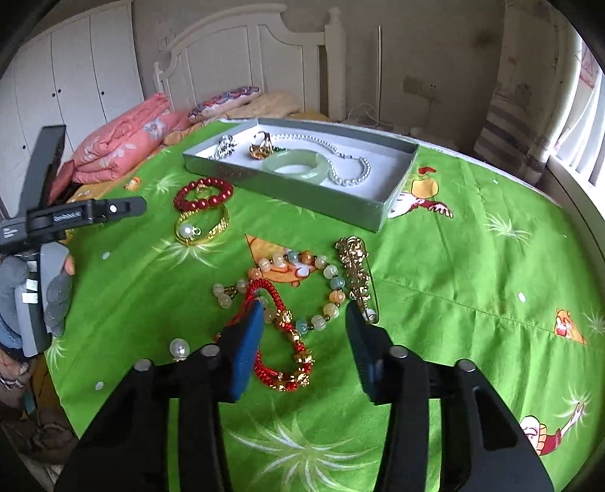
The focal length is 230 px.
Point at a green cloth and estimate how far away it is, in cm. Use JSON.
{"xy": [453, 302], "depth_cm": 13.9}
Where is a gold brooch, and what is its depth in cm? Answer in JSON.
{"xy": [356, 272], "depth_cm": 16.3}
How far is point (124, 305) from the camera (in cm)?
15.3
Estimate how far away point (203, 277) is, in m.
0.172
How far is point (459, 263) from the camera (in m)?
0.163
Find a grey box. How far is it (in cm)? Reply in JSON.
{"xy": [368, 213], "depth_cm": 18.5}
